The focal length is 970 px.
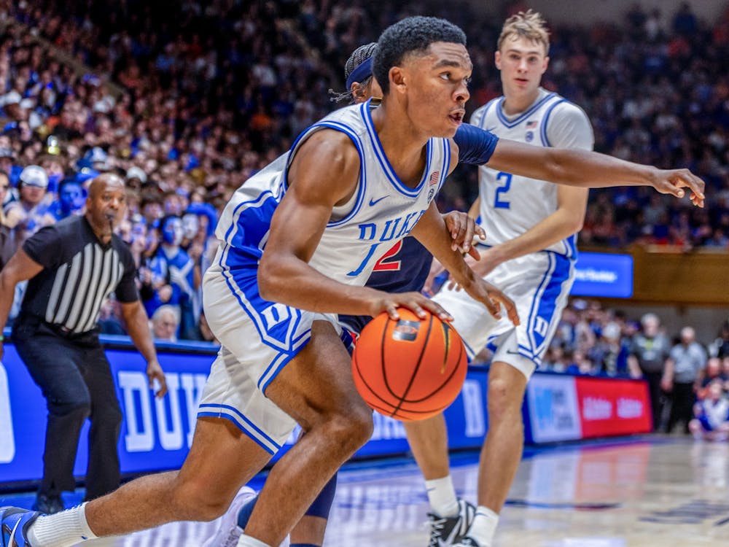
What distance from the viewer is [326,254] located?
327cm

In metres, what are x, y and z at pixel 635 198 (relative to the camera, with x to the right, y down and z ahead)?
(6.39, -1.78, 22.95)

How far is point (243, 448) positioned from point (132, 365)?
4054mm

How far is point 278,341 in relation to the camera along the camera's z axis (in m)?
3.00

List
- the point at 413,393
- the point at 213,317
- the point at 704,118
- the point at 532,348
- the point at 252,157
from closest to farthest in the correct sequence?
the point at 413,393 < the point at 213,317 < the point at 532,348 < the point at 252,157 < the point at 704,118

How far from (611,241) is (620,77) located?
5.25m

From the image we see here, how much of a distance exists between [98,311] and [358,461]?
13.1 feet

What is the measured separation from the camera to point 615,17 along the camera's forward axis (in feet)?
85.8

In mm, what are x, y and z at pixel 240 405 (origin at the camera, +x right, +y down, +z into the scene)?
(-409, 436, 3223)

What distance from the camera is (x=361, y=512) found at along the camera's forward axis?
20.1ft

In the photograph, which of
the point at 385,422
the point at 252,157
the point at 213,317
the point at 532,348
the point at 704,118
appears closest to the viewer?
the point at 213,317

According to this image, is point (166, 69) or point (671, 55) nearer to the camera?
point (166, 69)

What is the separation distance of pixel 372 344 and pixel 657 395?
16.1 m

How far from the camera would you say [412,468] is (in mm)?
9031

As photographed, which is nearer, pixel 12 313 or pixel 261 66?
pixel 12 313

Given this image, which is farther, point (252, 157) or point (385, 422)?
point (252, 157)

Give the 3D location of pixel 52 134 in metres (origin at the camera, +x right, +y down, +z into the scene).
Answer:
(-3.84, -1.71, 11.95)

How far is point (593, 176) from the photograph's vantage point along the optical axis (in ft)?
12.5

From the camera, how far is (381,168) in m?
3.06

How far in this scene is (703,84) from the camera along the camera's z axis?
24.1 meters

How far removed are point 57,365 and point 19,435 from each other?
870 mm

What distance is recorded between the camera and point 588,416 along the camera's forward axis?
1452 centimetres

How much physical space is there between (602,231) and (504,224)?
17.6 m
